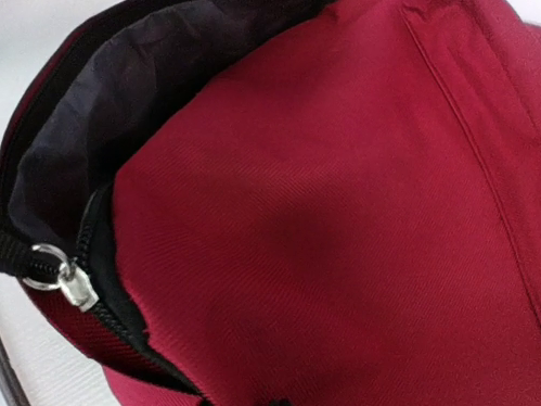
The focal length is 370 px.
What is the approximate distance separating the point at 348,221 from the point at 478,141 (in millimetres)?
92

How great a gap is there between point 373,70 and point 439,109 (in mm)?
40

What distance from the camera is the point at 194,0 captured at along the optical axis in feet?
0.50

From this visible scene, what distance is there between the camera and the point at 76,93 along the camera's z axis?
0.403 ft

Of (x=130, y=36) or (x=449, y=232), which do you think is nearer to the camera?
(x=130, y=36)

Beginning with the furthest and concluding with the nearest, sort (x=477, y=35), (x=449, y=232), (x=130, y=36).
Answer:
(x=477, y=35)
(x=449, y=232)
(x=130, y=36)

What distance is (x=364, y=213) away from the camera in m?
0.15

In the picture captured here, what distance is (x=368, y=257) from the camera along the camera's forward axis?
14.4 centimetres

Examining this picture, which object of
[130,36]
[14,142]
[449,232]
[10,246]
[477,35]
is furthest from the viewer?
[477,35]

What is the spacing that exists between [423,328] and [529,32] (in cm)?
18.0

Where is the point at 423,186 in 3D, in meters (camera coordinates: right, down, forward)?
(0.071, -0.008, 0.164)

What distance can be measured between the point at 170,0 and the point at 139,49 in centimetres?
2.7

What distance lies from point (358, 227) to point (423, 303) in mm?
42

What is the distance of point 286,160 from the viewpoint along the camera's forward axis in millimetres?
151

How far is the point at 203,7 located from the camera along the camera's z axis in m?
0.16

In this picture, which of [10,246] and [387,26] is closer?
[10,246]

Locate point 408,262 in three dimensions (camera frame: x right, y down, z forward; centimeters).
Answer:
(5.8, 2.4, 14.8)

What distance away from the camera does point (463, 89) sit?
0.587 ft

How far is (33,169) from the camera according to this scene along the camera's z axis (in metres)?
0.11

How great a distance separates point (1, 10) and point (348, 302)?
0.51 meters

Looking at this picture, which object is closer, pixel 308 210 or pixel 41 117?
pixel 41 117

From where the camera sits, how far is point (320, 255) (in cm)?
13.9

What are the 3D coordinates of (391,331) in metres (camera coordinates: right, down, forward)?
(0.047, 0.049, 0.132)
